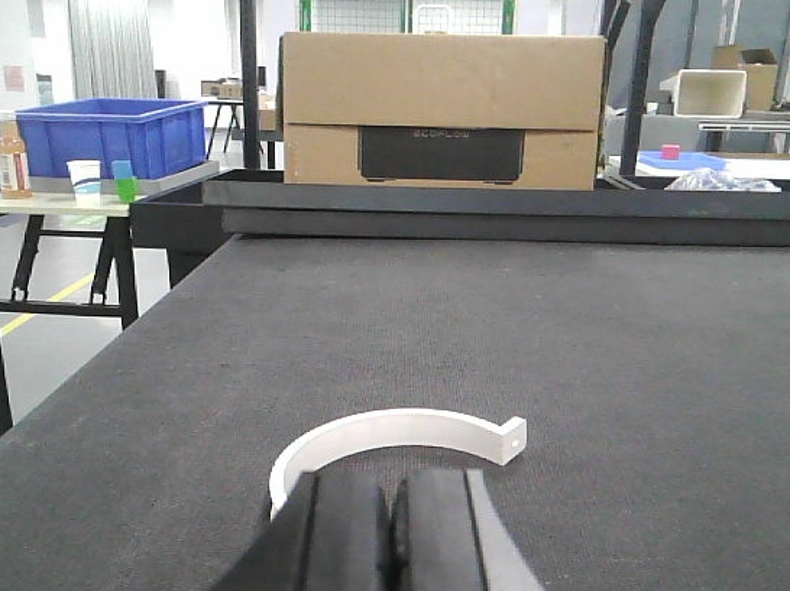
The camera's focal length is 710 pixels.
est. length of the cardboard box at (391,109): 0.47 metres.
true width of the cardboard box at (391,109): 0.21 metres.
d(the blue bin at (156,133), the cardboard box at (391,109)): 0.84 metres.
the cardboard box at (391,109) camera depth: 1.03 metres.
